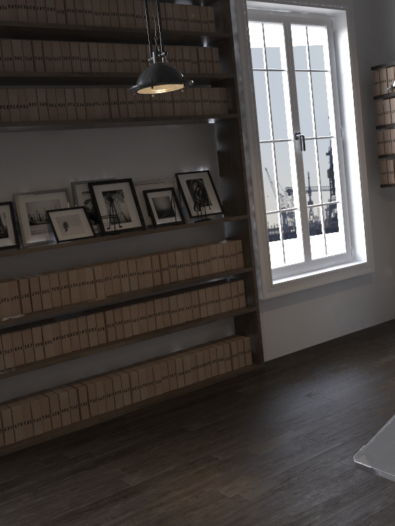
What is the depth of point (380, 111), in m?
5.639
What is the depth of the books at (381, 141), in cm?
570.4
